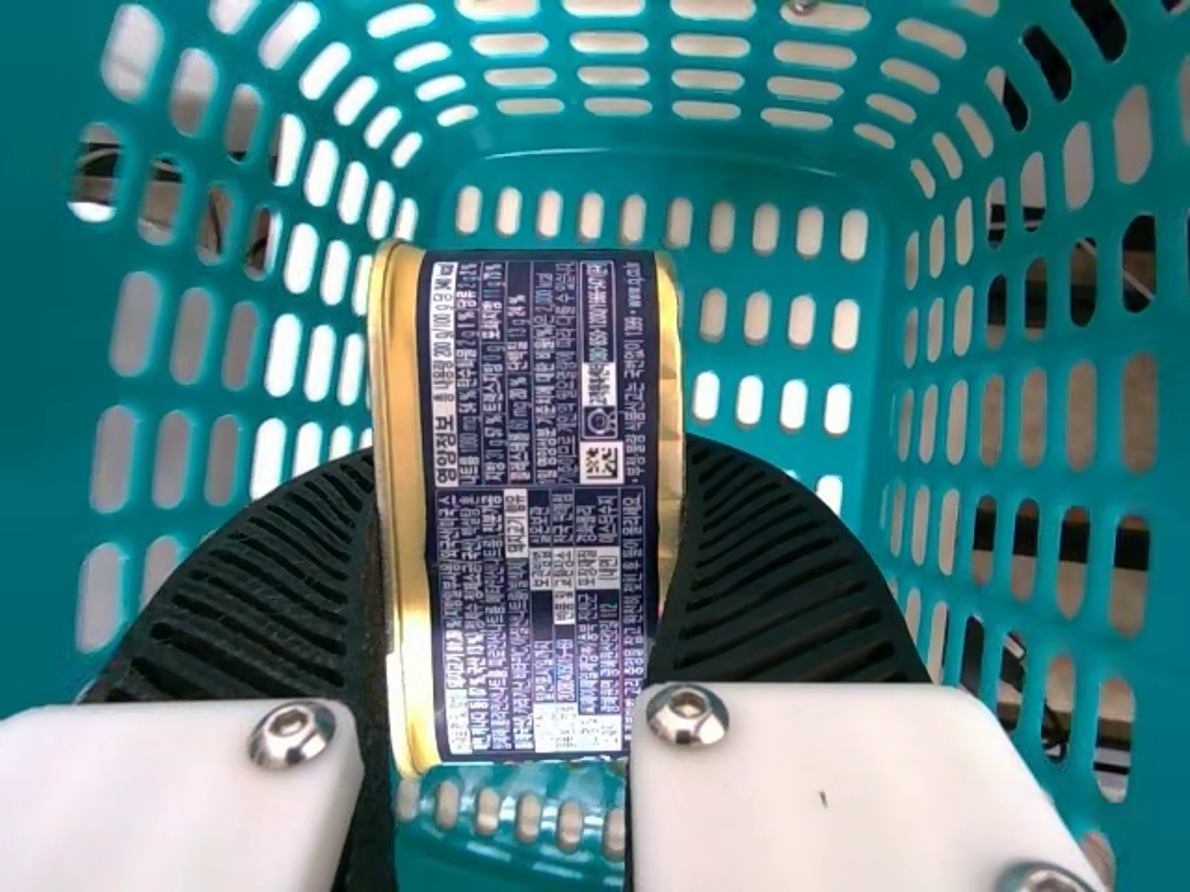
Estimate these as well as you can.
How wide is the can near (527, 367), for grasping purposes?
approximately 4.7 centimeters

